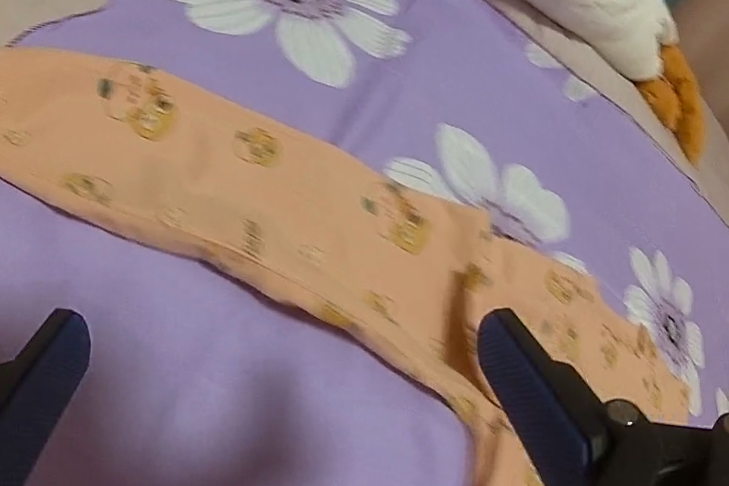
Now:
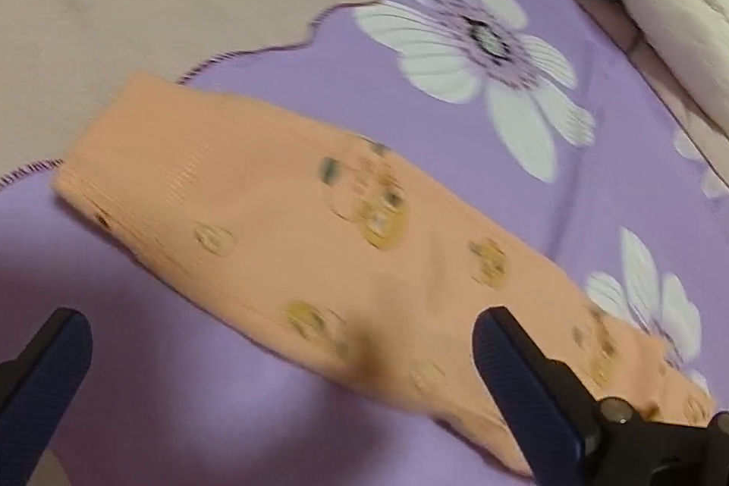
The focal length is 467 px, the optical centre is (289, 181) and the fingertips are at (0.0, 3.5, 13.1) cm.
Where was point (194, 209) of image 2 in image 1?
[5, 121]
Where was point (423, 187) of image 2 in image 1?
[191, 94]
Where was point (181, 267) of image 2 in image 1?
out of view
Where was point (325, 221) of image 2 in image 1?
[102, 122]
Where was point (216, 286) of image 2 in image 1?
[17, 166]
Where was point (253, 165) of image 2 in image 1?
[46, 90]
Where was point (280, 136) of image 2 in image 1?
[66, 69]
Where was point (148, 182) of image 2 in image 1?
out of view
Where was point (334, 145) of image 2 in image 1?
[107, 69]
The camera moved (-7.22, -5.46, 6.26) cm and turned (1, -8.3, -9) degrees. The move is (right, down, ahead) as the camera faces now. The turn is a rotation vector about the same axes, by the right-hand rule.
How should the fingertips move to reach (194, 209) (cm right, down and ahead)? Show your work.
Match in image 1: (5, 121)
Lens distortion: too large to triangulate
Depth ≈ 15.1 cm
Right of the camera = (x − centre x) × depth ÷ focal length = (194 − 289) × 15.1 ÷ 467 = -3.1 cm
Down from the camera = (y − centre y) × depth ÷ focal length = (209 − 181) × 15.1 ÷ 467 = 0.9 cm
From the fingertips = (right, down, depth) − fingertips = (-3.1, 0.9, 15.1) − (0.0, 3.5, 13.1) = (-3.1, -2.6, 2.0) cm
Between the fingers? no
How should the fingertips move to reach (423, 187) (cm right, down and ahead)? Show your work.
Match in image 1: (191, 94)
Lens distortion: small
Corrected for the turn = (191, 94) rotated by (-1, 8.3, 9) degrees = (274, 95)
Parallax in x = 274 − 423 = -149 px
Pixels from centre = 274 − 289 = -15 px
Depth = (focal length × move right − pixels from centre × move ahead) ÷ parallax = (467 × (-7.22) − (-15) × 6.26) ÷ (-149) = (-3371.74 − (-93.9)) ÷ (-149) = -3277.84 ÷ (-149) = 22.0 cm
Right of the camera ≈ 6.5 cm
Down from the camera ≈ 0.3 cm
From the fingertips = (right, down, depth) − fingertips = (6.5, 0.3, 22.0) − (0.0, 3.5, 13.1) = (6.5, -3.2, 8.9) cm
Between the fingers? no
